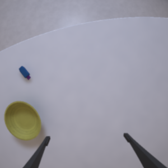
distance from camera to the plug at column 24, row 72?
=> The depth is 23.2 centimeters.
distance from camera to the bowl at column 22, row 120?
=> The depth is 24.1 centimeters.
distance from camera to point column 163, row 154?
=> The depth is 27.0 centimeters.
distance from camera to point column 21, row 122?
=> The depth is 24.1 centimeters.
